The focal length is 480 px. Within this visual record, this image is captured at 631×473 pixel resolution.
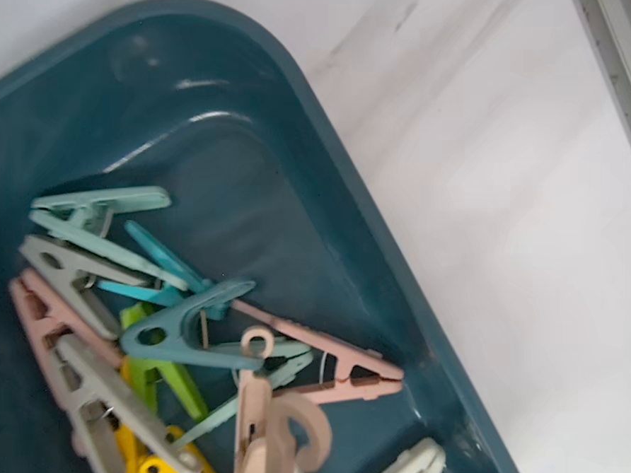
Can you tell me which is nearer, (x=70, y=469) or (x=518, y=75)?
(x=70, y=469)

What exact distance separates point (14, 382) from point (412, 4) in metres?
0.227

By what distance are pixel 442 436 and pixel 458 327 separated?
0.144ft

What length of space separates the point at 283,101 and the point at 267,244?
59 mm

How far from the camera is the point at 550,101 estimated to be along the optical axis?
215 millimetres

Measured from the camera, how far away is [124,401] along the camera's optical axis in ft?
0.592

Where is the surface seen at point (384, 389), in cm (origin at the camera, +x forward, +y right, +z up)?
(19.1, 2.8, -5.9)

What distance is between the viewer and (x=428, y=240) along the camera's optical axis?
0.210m

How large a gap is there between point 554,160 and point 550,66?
39mm

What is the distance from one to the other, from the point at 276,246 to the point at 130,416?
8.6cm

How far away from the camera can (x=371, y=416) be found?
0.200 metres

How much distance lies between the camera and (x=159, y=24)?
0.516 feet

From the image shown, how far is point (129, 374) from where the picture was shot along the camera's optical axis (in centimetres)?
19.3

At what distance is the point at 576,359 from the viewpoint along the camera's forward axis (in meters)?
0.205

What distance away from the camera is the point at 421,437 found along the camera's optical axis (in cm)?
19.9

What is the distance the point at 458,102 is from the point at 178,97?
0.120m

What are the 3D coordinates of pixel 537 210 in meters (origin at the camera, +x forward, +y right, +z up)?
(0.211, 0.098, 0.010)

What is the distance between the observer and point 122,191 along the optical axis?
7.90 inches

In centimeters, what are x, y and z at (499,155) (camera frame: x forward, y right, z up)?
(21.3, 8.1, 3.2)

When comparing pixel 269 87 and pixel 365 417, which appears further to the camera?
pixel 365 417

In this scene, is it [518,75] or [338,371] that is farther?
[518,75]
